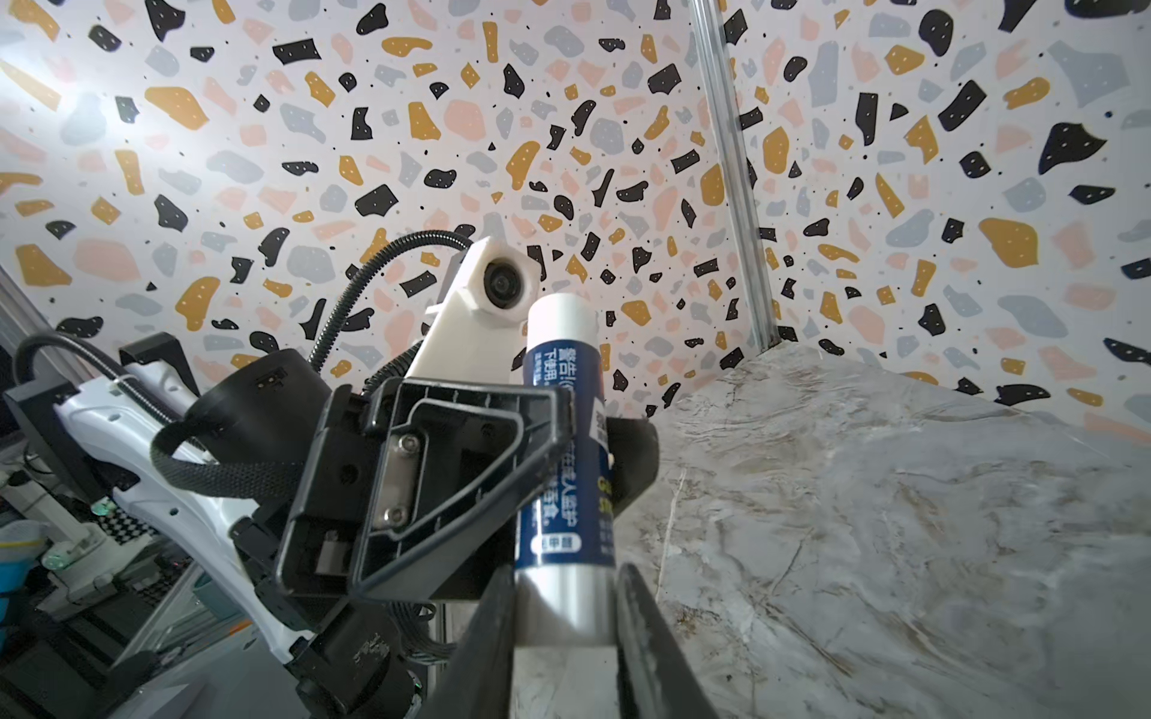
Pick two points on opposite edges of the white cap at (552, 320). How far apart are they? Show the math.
Real size ~ 2.2 cm
Edge pixels: (528, 321), (596, 319)
Size in the image = sqrt((596 - 528)**2 + (321 - 319)**2) = 68 px
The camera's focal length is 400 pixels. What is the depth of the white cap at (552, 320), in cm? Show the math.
Depth = focal length * real size / size in the image = 400 * 2.2 / 68 = 12.9 cm
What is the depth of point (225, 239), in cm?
56.7
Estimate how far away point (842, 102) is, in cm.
54.2
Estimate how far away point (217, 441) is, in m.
0.183
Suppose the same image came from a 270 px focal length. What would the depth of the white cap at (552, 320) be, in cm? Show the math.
Depth = focal length * real size / size in the image = 270 * 2.2 / 68 = 8.7 cm
